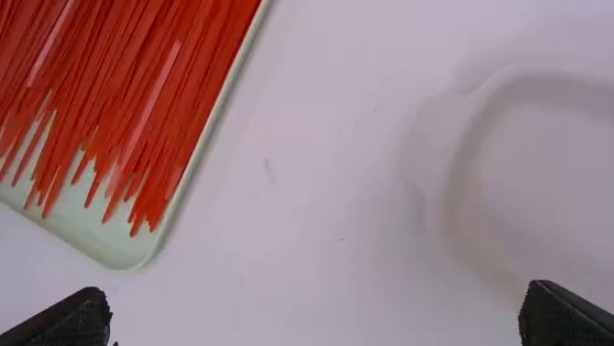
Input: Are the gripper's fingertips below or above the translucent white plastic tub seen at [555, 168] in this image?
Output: below
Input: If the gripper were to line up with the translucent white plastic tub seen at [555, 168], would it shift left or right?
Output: right
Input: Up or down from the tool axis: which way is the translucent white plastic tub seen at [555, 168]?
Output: down
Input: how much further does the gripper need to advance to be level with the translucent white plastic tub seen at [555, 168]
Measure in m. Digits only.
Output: 0.169
